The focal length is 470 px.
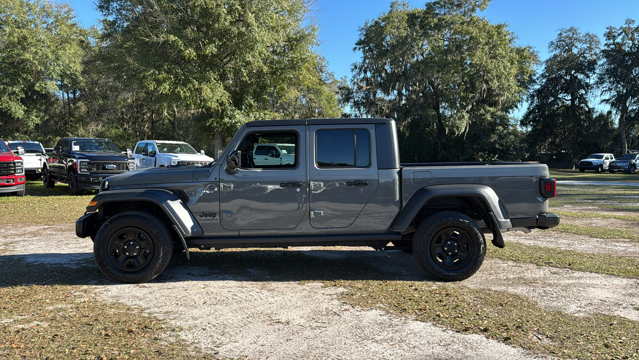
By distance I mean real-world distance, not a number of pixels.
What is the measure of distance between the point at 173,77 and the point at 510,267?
19.1 meters

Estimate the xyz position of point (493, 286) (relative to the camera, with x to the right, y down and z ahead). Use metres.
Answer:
(1.98, 1.21, 5.35)

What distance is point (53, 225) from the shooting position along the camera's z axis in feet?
31.2

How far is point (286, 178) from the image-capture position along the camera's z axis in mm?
5418

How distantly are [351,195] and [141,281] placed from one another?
261cm

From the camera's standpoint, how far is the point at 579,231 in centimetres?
872

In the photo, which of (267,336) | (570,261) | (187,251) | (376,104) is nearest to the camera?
(267,336)

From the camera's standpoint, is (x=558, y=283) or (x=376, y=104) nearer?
(x=558, y=283)

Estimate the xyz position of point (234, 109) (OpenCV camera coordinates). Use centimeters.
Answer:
(-455, -378, 2512)

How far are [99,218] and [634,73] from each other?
147ft

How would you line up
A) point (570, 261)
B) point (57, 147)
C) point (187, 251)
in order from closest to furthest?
point (187, 251), point (570, 261), point (57, 147)

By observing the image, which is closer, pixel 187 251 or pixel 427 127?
pixel 187 251

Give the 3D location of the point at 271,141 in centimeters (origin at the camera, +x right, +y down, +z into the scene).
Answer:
(-58, -47, 572)

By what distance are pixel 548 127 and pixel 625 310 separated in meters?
42.8

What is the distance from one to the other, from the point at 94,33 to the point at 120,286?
4156 cm

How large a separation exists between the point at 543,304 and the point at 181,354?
11.4ft

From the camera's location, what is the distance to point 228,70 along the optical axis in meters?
24.4

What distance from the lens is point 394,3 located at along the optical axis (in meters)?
41.6

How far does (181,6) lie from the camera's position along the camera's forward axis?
22906 mm

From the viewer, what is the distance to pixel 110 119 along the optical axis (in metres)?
45.5

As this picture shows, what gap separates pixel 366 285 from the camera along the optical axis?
17.6ft

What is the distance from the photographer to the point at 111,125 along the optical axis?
46.0 meters

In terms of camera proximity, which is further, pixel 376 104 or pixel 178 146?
pixel 376 104
